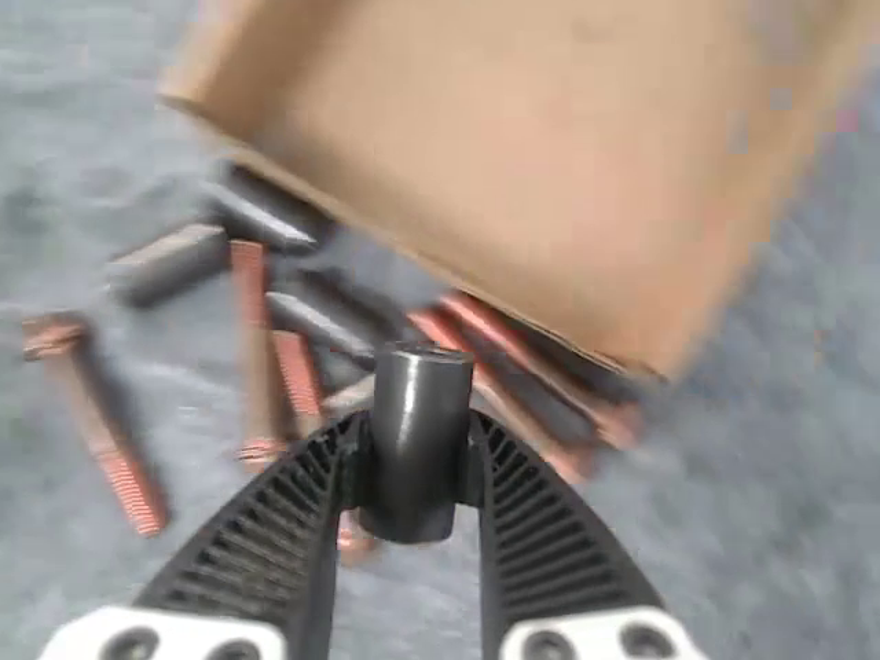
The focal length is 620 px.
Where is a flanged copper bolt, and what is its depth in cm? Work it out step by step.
Position in the image: (52, 336)
Opposite edges: (45, 315), (134, 528)
Size in pixels = √((134 - 45)² + (528 - 315)²) = 231 px
Real size ≈ 7.6 cm
Distance = focal length × real size / size in pixels = 620 × 7.6 / 231 = 20.4 cm
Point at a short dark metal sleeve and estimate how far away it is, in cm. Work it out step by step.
Position in the image: (420, 415)
Opposite edges: (371, 438), (464, 449)
Size in pixels = √((464 - 371)² + (449 - 438)²) = 94 px
Real size ≈ 1.8 cm
Distance = focal length × real size / size in pixels = 620 × 1.8 / 94 = 11.9 cm
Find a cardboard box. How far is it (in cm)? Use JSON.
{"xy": [587, 161], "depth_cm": 20.9}
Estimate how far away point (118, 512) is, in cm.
20.3
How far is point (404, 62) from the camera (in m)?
0.213
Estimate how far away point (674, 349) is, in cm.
16.9
